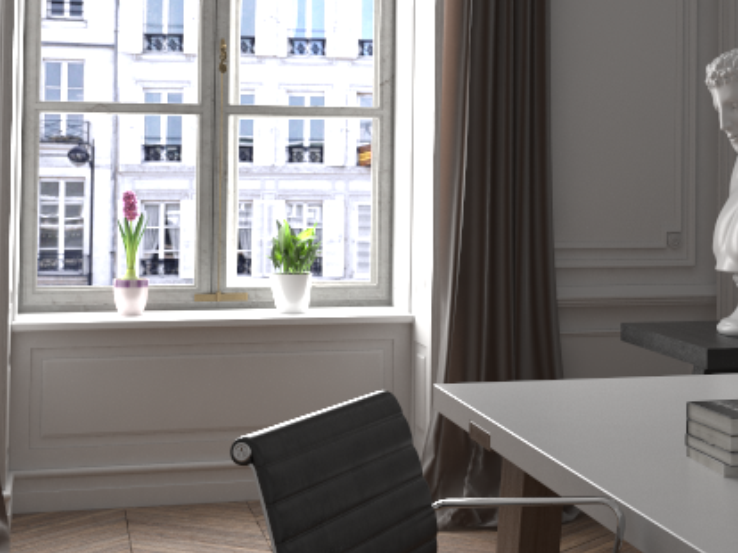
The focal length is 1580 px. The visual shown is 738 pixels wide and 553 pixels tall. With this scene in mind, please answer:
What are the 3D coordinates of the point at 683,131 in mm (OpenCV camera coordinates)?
(1221, -560, 6032)

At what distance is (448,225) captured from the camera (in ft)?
18.9

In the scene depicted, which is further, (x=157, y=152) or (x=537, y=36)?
(x=157, y=152)

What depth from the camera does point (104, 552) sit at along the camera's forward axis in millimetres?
5424

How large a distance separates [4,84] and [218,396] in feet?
4.68

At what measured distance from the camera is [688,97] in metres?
6.02

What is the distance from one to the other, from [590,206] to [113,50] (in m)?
3.98

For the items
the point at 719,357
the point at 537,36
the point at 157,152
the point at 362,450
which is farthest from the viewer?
the point at 157,152

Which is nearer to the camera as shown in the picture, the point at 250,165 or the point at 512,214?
the point at 512,214

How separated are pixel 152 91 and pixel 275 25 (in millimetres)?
796

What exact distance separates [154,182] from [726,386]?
5.83 m

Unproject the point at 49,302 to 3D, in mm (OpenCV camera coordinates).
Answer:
(-1217, 89, 6301)

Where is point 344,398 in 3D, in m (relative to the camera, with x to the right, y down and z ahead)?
(-0.09, 0.47, 6.22)

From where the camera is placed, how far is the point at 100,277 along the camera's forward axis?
361 inches

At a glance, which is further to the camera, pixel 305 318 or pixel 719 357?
pixel 305 318

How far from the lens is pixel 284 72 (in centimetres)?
926

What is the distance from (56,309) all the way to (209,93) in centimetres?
102

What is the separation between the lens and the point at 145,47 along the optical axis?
9.13 m

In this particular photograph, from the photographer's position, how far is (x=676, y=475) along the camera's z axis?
2.76 meters

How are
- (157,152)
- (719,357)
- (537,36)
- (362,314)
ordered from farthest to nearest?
(157,152) > (362,314) > (537,36) > (719,357)

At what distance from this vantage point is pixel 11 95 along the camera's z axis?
219 inches

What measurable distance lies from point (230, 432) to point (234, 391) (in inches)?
6.1

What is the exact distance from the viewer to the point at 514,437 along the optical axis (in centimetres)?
318
